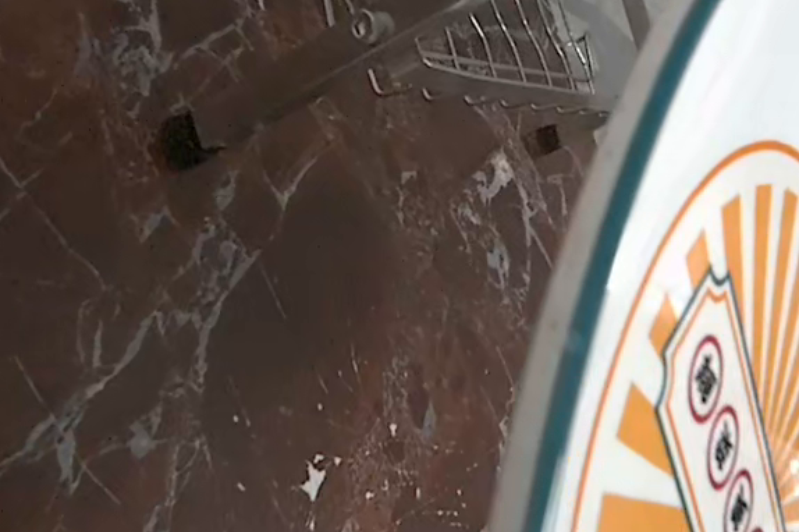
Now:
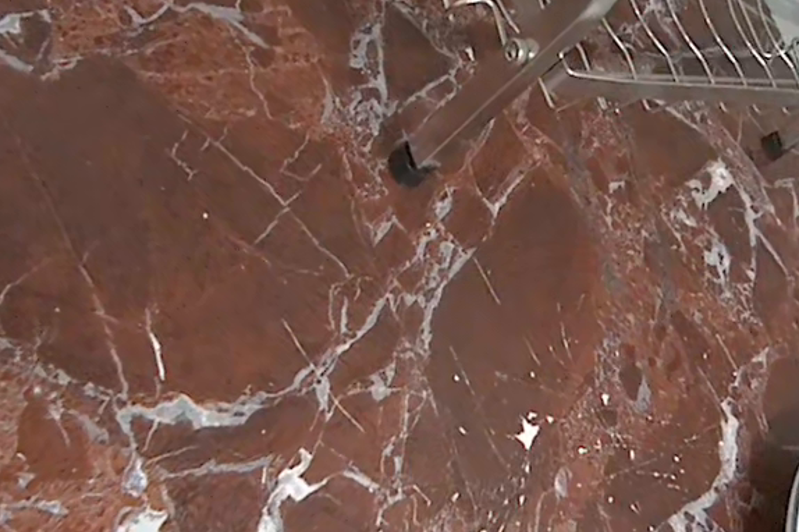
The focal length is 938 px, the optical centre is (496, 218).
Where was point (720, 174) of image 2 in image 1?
[502, 167]
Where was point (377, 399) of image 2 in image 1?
[139, 456]
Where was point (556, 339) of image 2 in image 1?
[344, 361]
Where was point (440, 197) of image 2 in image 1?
[221, 183]
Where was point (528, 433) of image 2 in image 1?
[314, 481]
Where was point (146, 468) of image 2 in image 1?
out of view
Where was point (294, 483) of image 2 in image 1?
out of view
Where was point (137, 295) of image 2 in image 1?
out of view
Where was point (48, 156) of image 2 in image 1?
out of view
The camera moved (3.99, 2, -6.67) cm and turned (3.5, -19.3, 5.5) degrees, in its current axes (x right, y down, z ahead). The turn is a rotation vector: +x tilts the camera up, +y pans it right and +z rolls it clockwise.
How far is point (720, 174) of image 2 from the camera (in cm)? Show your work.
Match in image 1: (502, 167)
Lens distortion: small
Corrected for the turn = (502, 167) rotated by (-3.5, 19.3, -5.5) degrees = (828, 207)
Disparity in x = 828 - 720 = 108 px
Pixels from centre = 828 - 496 = 332 px
Depth = (focal length * move right - pixels from centre * move ahead) / disparity = (938 * 3.99 - 332 * (-6.67)) / 108 = (3742.62 - (-2214.44)) / 108 = 5957.06 / 108 = 55.2 cm
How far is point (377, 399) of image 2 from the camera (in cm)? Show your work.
Match in image 1: (139, 456)
Lens distortion: small, but non-square pixels can throw off triangulation
Estimated depth: about 32.6 cm
